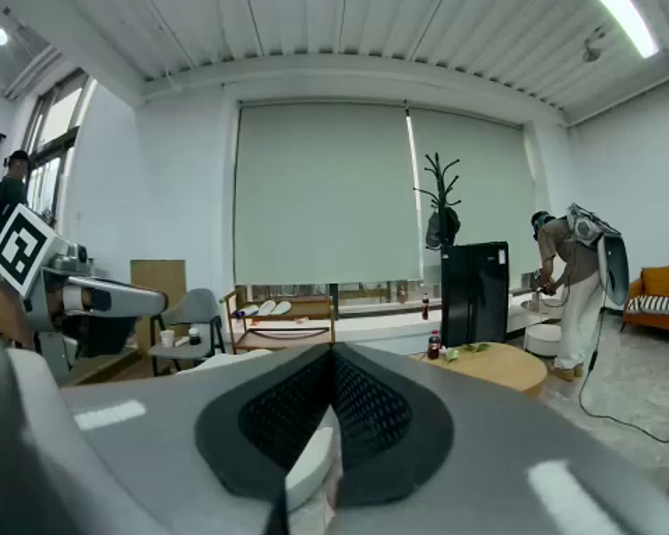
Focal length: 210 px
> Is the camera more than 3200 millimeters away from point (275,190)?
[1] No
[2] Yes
1
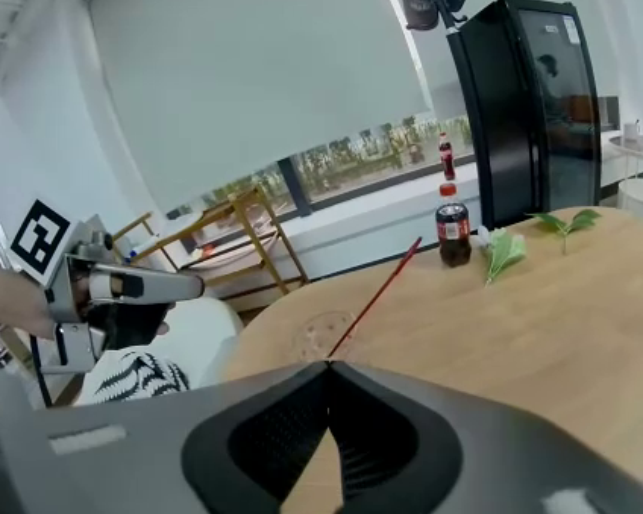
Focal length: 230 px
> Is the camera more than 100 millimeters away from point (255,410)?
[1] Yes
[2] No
2
